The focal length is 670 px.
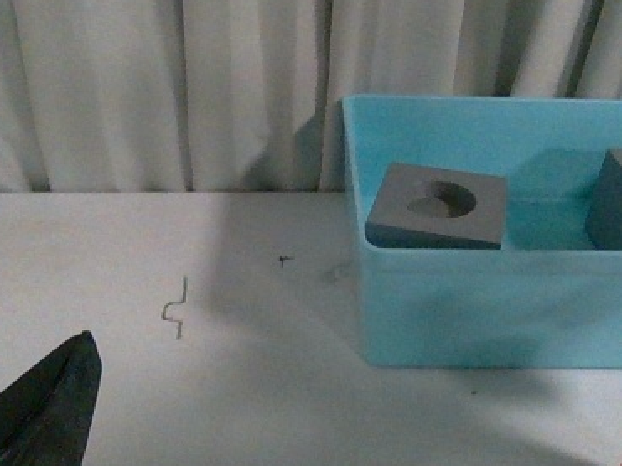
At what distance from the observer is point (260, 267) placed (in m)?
0.55

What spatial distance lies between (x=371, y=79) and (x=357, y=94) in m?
0.02

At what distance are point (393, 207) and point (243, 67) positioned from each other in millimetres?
189

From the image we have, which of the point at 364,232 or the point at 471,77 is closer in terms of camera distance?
the point at 364,232

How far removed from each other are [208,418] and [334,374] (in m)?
0.09

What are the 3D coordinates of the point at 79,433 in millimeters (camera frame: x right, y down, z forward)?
(-32, 28, 94)

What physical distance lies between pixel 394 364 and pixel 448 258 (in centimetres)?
9.8

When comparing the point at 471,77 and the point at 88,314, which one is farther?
the point at 471,77

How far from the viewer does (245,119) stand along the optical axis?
1.927ft

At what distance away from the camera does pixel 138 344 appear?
0.47 m

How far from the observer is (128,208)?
60.9 cm

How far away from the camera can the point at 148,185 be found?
2.060 ft

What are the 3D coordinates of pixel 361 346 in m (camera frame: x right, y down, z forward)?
(0.035, 0.079, 0.478)

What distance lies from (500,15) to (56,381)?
541 millimetres

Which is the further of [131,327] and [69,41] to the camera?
[69,41]

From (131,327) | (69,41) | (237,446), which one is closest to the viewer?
(237,446)

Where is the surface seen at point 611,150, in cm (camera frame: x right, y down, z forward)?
(24.4, -6.8, 54.5)

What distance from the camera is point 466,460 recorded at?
40.2 cm

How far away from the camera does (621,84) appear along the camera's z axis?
580 millimetres

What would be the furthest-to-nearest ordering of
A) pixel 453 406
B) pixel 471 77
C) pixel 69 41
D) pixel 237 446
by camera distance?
pixel 471 77, pixel 69 41, pixel 453 406, pixel 237 446

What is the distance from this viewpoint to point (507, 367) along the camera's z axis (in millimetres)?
461

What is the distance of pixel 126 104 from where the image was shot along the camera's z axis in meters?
0.57

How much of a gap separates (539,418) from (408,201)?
0.536 ft
